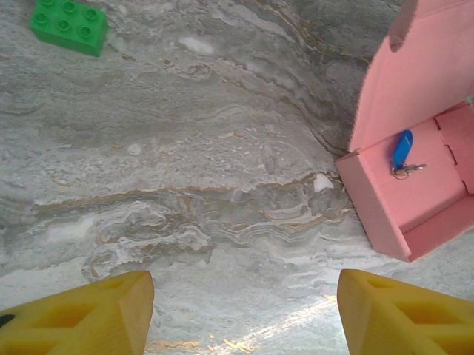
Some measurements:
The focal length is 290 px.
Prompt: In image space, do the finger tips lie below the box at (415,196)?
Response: yes

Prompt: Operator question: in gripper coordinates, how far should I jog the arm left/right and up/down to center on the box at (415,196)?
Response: right by 18.7 centimeters, then down by 8.3 centimeters

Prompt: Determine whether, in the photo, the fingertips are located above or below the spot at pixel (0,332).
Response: above

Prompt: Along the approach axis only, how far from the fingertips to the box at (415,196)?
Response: 21.0 centimeters

